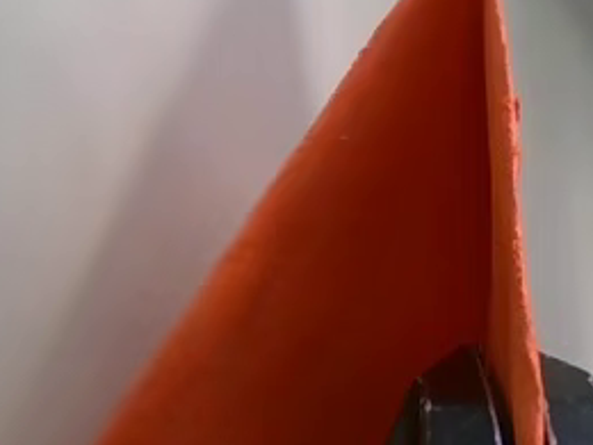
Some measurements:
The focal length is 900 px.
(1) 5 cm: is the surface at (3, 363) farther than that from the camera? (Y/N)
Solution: Y
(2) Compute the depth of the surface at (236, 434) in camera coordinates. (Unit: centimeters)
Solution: approximately 8.7 cm
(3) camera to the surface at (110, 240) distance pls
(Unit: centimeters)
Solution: approximately 10.2 cm
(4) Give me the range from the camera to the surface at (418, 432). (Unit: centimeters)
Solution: approximately 6.8 cm
